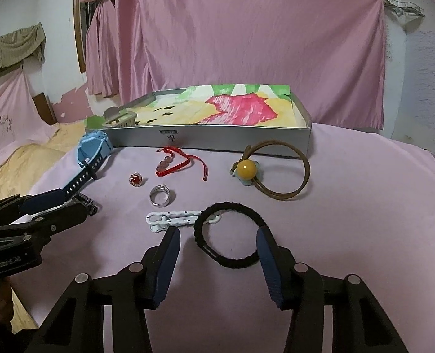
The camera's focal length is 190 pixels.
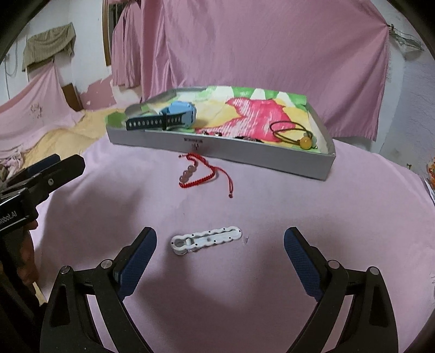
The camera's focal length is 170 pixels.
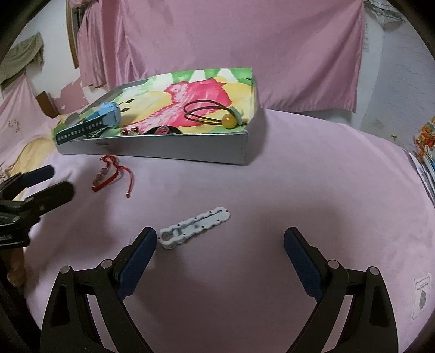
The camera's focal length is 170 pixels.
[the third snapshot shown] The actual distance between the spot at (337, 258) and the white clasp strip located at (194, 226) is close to 118 mm.
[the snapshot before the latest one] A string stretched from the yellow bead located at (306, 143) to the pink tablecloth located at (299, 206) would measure 104 mm.
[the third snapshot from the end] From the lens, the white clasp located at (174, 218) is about 148 mm away.
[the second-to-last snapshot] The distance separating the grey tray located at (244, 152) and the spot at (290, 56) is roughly 888 mm.
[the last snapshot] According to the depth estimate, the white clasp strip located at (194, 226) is 122 mm from the camera.
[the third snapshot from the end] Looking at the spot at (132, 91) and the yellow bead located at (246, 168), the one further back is the spot at (132, 91).
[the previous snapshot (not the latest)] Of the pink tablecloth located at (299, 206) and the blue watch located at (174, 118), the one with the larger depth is the blue watch.
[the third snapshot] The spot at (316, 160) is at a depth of 164 mm.
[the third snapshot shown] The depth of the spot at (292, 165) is 161 mm.
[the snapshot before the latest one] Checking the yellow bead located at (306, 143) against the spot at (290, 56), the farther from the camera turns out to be the spot at (290, 56).
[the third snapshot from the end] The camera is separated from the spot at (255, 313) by 89 mm.
